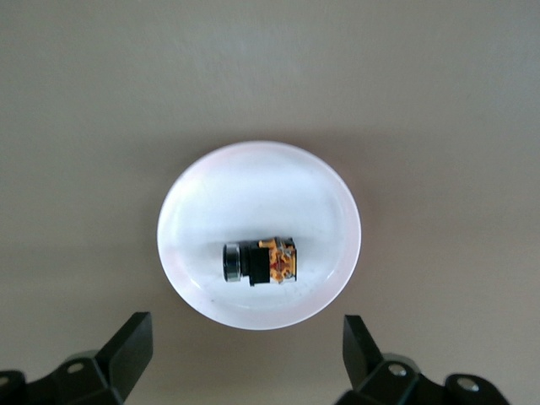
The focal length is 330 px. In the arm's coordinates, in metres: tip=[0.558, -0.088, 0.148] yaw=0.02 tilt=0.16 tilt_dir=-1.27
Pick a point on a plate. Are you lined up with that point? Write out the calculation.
Plate: pixel (253, 190)
Spot straight below the gripper: (251, 223)
Gap right in the picture ≈ 0.002 m
Gap up in the picture ≈ 0.033 m
Picture right, in the arm's axes = (cos(yaw), sin(yaw)) = (cos(0.02), sin(0.02)) = (1.000, 0.020)
Picture up, in the arm's axes = (-sin(yaw), cos(yaw)) = (-0.020, 1.000)
Move = gap right × picture right + gap up × picture up = 0.002 × (1.000, 0.020) + 0.033 × (-0.020, 1.000) = (0.001, 0.033) m
Goal = tip + move = (0.558, -0.088) + (0.001, 0.033) = (0.559, -0.055) m
Distance to move = √(0.001² + 0.033²) = 0.033 m
Lined up (within 0.02 m)? 0.033 ≥ 0.02, so no
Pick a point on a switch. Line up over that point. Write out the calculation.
Switch: pixel (261, 261)
Spot straight below the gripper: (251, 223)
Gap right in the picture ≈ 0.007 m
Gap up in the picture ≈ -0.026 m
Picture right, in the arm's axes = (cos(yaw), sin(yaw)) = (cos(0.02), sin(0.02)) = (1.000, 0.020)
Picture up, in the arm's axes = (-sin(yaw), cos(yaw)) = (-0.020, 1.000)
Move = gap right × picture right + gap up × picture up = 0.007 × (1.000, 0.020) + (-0.026) × (-0.020, 1.000) = (0.008, -0.026) m
Goal = tip + move = (0.558, -0.088) + (0.008, -0.026) = (0.566, -0.114) m
Distance to move = √(0.008² + (-0.026)²) = 0.027 m
Lined up to begin with (within 0.02 m)? 0.027 ≥ 0.02, so no
